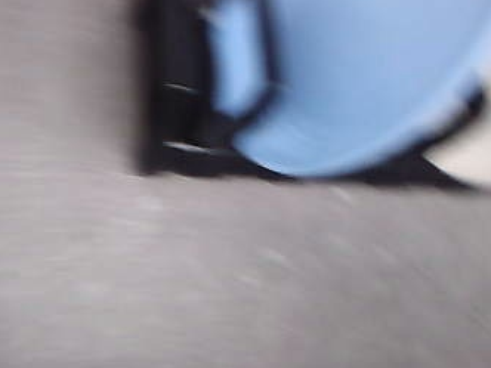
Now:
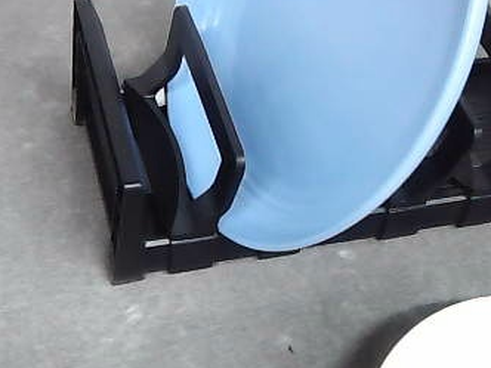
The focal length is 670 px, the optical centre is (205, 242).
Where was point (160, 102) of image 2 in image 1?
[214, 21]
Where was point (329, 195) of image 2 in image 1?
[343, 136]
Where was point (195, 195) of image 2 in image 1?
[225, 111]
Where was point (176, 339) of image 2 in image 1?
[181, 233]
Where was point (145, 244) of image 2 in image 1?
[167, 144]
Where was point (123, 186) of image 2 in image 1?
[164, 89]
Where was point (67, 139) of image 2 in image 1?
[117, 35]
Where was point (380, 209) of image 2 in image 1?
[383, 161]
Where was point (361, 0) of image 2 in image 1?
out of view
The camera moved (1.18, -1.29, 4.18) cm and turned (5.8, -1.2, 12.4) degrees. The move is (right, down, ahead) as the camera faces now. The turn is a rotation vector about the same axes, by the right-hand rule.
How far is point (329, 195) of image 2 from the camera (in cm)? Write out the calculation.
Match in image 1: (343, 136)
Lens distortion: small
Without the rotation = (343, 136) rotated by (-5.8, 1.2, -12.4) degrees = (337, 176)
Parallax in y = 176 - 195 = -19 px
Pixels from centre = 176 - 242 = -66 px
Depth = (focal length * move down - pixels from centre * move ahead) / parallax = (670 * (-1.29) - (-66) * 4.18) / (-19) = (-864.3 - (-275.88)) / (-19) = -588.42 / (-19) = 31.0 cm
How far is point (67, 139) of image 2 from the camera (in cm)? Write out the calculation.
Match in image 1: (117, 35)
Lens distortion: small
Without the rotation = (117, 35) rotated by (-5.8, 1.2, -12.4) degrees = (99, 129)
Parallax in x = 99 - 67 = 32 px
Pixels from centre = 99 - 205 = -106 px
Depth = (focal length * move right - pixels from centre * move ahead) / parallax = (670 * 1.18 - (-106) * 4.18) / 32 = (790.6 - (-443.08)) / 32 = 1233.68 / 32 = 38.6 cm
